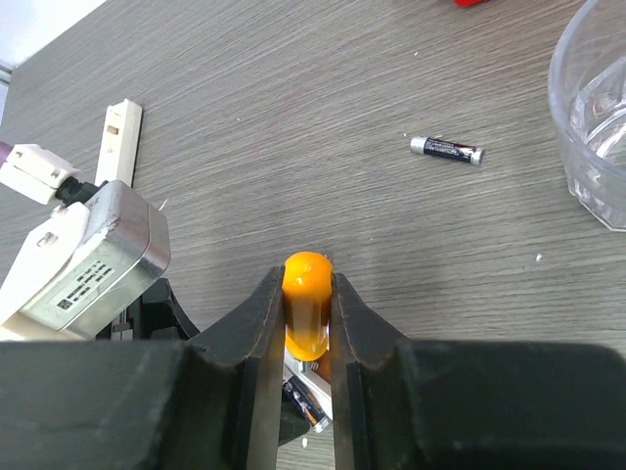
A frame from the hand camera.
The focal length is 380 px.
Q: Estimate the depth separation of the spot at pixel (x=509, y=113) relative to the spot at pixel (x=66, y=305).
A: approx. 94 millimetres
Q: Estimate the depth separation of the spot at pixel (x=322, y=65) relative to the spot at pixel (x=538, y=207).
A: approx. 95 millimetres
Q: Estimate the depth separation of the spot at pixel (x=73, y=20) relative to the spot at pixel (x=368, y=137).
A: approx. 311 millimetres
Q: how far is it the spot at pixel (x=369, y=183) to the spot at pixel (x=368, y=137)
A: approx. 33 millimetres
